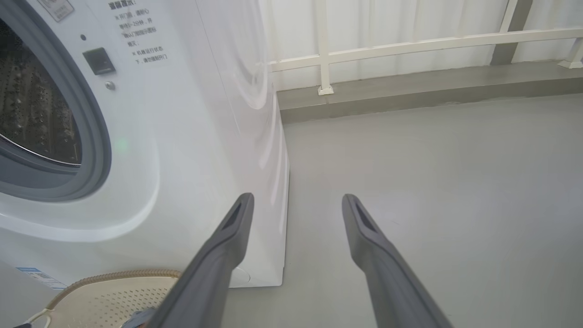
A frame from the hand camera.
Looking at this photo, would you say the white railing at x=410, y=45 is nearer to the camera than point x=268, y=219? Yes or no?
No.
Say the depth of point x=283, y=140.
0.671 meters.
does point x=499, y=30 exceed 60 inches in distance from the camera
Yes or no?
No.
